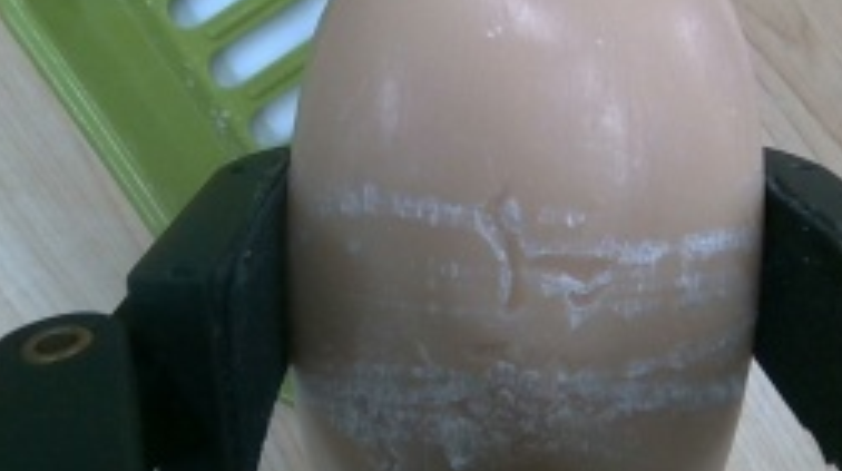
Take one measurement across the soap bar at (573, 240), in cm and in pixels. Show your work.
Actual size ≈ 5.1 cm
Edges: (292, 240), (756, 240)
Size in the image = 756 - 292 = 464 px
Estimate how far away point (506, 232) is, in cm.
7.0
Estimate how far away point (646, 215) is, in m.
0.072
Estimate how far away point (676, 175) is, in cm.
7.3
